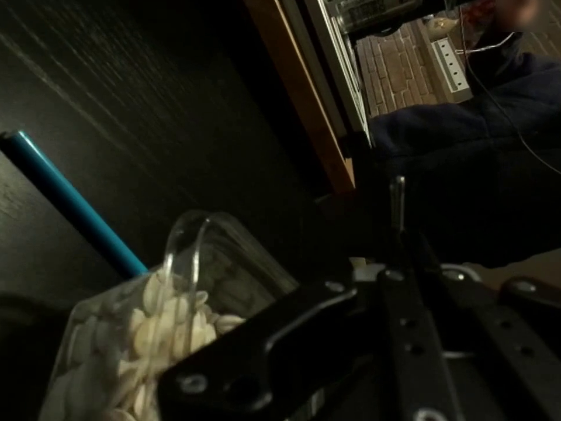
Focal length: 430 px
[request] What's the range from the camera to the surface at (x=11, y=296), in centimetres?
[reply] Around 16.0 centimetres.
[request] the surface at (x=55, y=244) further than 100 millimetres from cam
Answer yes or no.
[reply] yes
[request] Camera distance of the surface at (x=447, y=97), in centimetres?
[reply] Looks like 280.8 centimetres.
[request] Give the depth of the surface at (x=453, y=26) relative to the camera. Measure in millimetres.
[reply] Maybe 3184 millimetres.
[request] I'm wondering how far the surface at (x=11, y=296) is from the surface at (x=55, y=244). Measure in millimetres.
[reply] 28 millimetres
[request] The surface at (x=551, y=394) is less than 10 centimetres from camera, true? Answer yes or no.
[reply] yes
